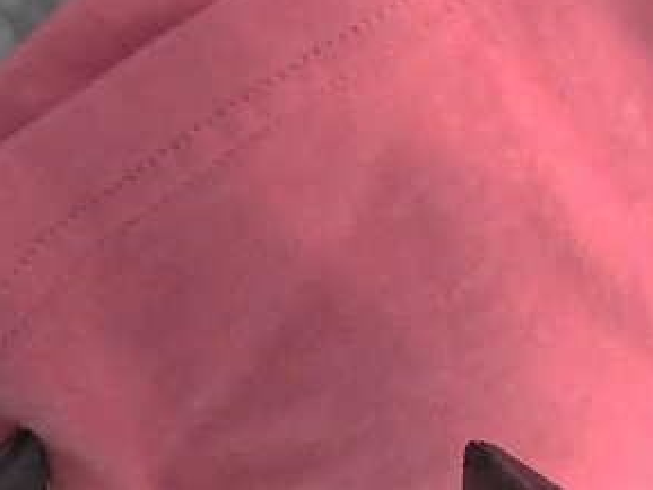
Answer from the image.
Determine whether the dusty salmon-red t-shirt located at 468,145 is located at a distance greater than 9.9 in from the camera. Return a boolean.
False
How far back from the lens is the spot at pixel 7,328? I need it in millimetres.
135
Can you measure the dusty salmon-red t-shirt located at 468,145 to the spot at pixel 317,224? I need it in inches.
1.1
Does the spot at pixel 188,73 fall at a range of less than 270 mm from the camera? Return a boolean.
True
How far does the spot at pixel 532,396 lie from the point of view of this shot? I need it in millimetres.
171
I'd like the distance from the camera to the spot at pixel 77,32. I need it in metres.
0.130
